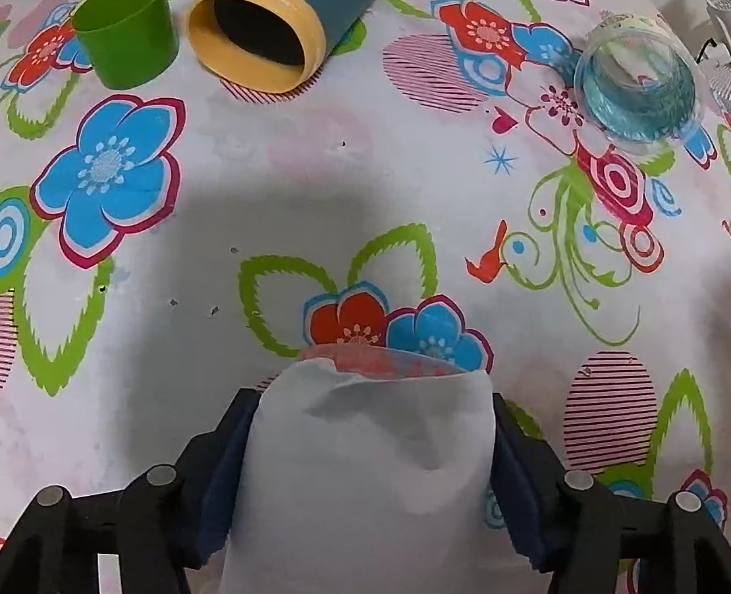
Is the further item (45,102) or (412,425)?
(45,102)

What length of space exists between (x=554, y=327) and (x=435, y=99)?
123 millimetres

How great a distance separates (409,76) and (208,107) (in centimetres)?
10.2

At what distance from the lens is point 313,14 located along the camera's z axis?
0.441 feet

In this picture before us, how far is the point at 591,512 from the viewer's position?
0.063 meters

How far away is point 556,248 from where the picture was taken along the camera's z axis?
0.167m

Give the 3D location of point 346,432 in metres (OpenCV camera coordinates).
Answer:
(-0.004, 0.029, 0.083)

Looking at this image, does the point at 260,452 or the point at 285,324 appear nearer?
the point at 260,452

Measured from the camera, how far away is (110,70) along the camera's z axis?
15.5 cm

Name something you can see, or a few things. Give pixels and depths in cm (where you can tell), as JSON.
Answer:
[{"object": "clear blue-bottomed cup", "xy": [636, 86]}, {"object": "translucent white plastic cup", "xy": [369, 504], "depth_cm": 7.7}, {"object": "small green cup", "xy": [124, 29], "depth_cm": 13.5}]

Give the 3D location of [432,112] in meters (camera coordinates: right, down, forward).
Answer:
(0.032, -0.089, 0.180)

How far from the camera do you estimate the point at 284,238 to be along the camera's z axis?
0.154 m

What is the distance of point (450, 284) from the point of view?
0.513 ft

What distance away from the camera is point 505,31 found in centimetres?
21.0

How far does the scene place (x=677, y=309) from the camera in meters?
0.167

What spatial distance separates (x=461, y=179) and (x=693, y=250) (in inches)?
6.04

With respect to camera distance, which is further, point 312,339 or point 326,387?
point 312,339

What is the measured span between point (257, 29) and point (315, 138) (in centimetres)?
7.7
